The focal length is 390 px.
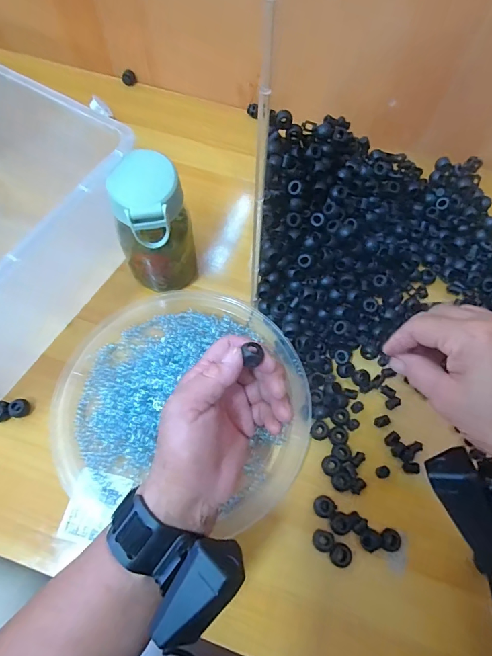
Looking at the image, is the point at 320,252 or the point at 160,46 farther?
the point at 160,46

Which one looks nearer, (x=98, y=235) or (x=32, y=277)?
(x=32, y=277)

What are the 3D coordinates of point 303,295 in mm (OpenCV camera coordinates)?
(57, -33, 387)

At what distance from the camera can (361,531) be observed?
12.96 inches

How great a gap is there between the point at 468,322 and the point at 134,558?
0.255 meters

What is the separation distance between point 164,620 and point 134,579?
3.2 cm

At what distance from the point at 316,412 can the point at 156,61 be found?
0.530 metres

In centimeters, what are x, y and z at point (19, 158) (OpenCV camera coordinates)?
(-29.0, -21.6, 49.6)

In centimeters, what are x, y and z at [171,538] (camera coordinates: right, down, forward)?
(-4.9, 13.9, 25.5)

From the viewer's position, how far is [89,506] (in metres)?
0.339

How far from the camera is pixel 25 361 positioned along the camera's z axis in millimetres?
376

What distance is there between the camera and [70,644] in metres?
0.249

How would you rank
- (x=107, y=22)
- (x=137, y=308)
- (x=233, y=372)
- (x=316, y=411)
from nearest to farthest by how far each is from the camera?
1. (x=233, y=372)
2. (x=316, y=411)
3. (x=137, y=308)
4. (x=107, y=22)

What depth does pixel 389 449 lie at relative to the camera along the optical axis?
36.5cm

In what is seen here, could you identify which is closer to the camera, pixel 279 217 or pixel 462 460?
pixel 462 460

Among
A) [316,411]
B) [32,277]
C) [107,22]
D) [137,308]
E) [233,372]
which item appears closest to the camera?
[233,372]

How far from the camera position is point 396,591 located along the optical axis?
32.6cm

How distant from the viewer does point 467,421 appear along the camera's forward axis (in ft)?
0.757

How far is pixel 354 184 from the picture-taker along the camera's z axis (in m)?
0.413

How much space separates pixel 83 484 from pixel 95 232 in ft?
0.752

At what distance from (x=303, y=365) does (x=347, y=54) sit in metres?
0.392

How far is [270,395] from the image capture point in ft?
0.923

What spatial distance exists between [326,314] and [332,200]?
0.116 m
